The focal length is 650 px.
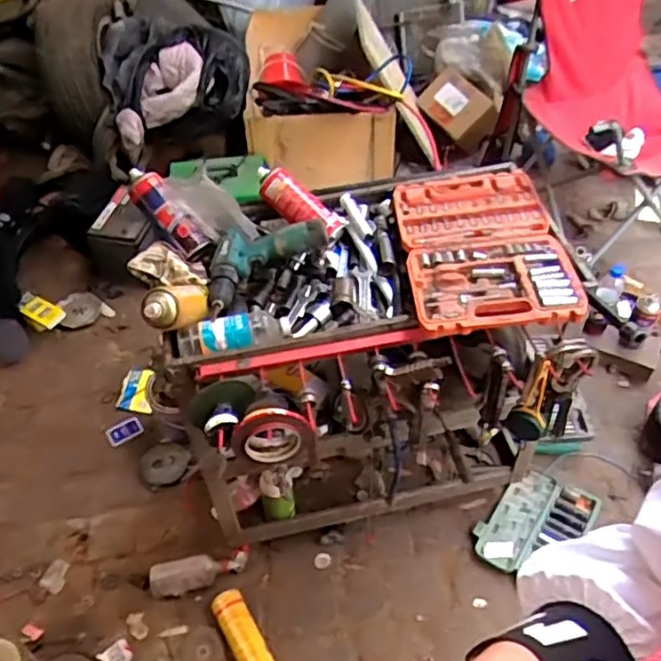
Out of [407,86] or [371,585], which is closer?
[371,585]

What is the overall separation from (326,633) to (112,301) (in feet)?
3.842

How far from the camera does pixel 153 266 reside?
1.057 metres

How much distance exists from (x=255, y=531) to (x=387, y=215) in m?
0.754

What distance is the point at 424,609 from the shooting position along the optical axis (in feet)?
4.763

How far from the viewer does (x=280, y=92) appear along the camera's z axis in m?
1.855

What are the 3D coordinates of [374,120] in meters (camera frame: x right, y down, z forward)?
(0.132, -0.630, 1.955)

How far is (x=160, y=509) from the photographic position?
1589 mm

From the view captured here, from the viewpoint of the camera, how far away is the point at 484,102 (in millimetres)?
2256

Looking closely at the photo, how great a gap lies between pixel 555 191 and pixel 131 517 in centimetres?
160.3

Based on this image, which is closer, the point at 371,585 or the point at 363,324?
the point at 363,324

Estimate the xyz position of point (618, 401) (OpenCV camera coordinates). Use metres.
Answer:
(0.785, 0.192, 1.775)

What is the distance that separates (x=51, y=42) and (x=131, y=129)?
1.130ft

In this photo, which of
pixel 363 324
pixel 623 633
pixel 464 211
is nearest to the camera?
pixel 623 633

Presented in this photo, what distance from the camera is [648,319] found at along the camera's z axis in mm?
1716

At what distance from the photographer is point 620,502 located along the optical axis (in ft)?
5.141

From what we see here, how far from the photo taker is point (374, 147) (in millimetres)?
2065

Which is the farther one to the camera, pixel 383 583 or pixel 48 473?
pixel 48 473

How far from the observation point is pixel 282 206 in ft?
3.812

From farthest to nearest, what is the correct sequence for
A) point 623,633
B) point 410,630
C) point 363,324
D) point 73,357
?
1. point 73,357
2. point 410,630
3. point 363,324
4. point 623,633

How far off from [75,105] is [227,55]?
0.521 m

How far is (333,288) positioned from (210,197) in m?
0.262

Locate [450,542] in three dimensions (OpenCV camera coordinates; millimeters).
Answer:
(280, 493, 1518)
